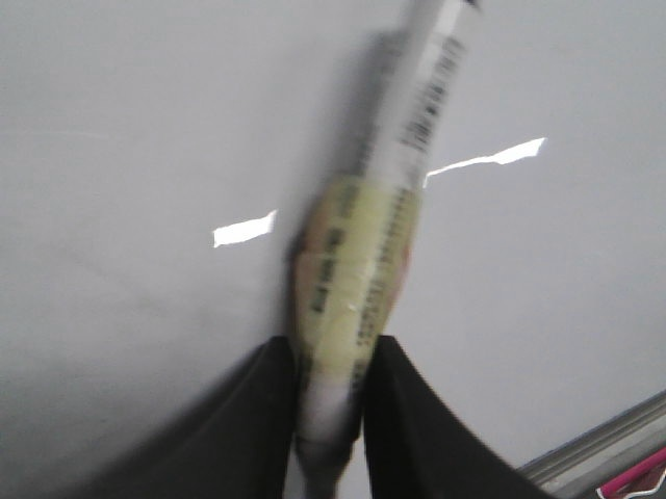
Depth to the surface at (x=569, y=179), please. approx. 6.3 inches
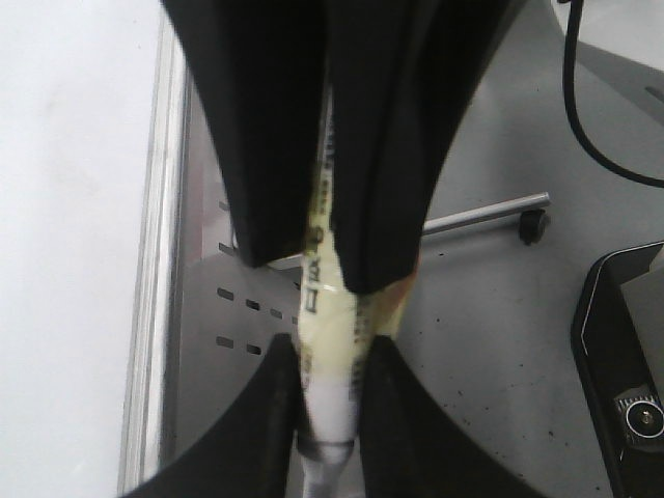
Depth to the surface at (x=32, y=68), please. approx. 12.3 inches
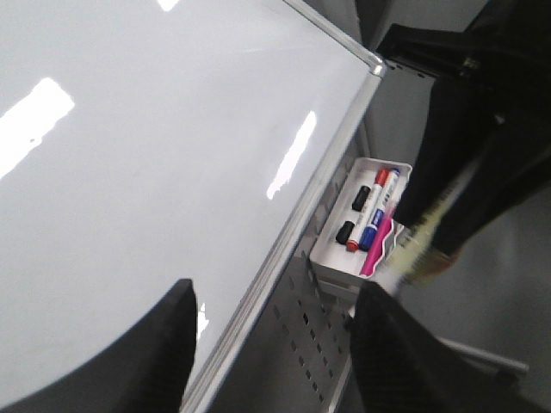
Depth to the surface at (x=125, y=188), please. approx. 13.3 inches
